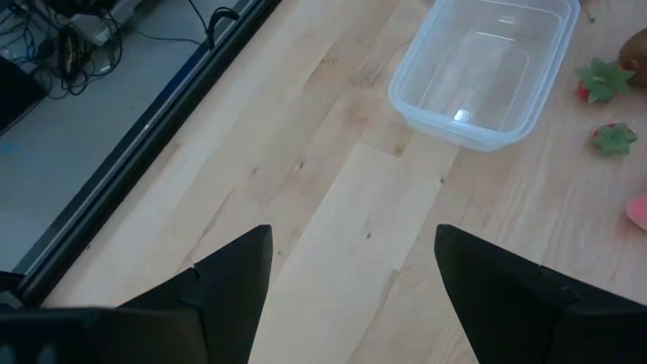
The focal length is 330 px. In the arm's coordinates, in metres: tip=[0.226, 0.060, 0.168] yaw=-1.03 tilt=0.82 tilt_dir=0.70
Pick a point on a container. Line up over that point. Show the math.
Container: at (483, 69)
Going straight down, the gripper lands at: (376, 303)
Offset right in the picture ≈ 0.128 m
Offset up in the picture ≈ 0.227 m
Picture right, in the arm's axes = (cos(yaw), sin(yaw)) = (cos(-1.03), sin(-1.03)) = (0.515, -0.857)
Picture up, in the arm's axes = (-sin(yaw), cos(yaw)) = (0.857, 0.515)
Move = offset right · picture right + offset up · picture up = 0.128 · (0.515, -0.857) + 0.227 · (0.857, 0.515) = (0.260, 0.007) m
Target = tip + move = (0.226, 0.060) + (0.260, 0.007) = (0.486, 0.067) m
Distance to move = √(0.260² + 0.007²) = 0.260 m
Lined up to begin with (within 0.02 m)? 0.260 ≥ 0.02, so no
